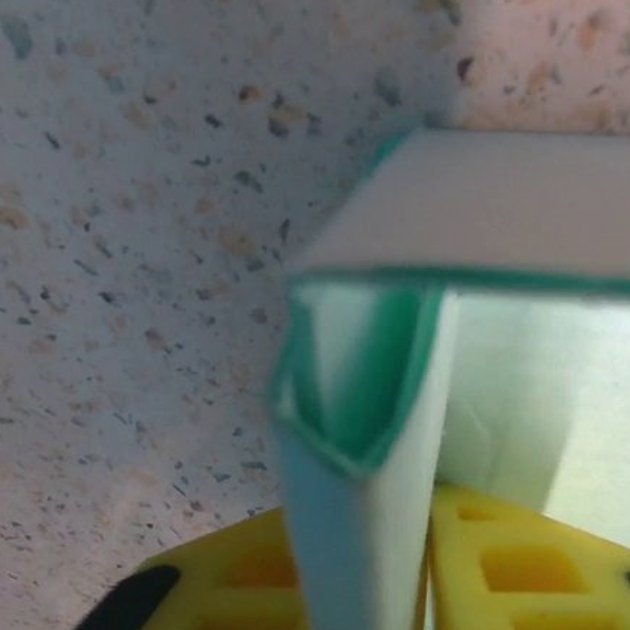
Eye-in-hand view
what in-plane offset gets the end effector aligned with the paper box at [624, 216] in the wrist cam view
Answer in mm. right by 19 mm, then up by 58 mm
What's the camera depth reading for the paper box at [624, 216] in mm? 47 mm
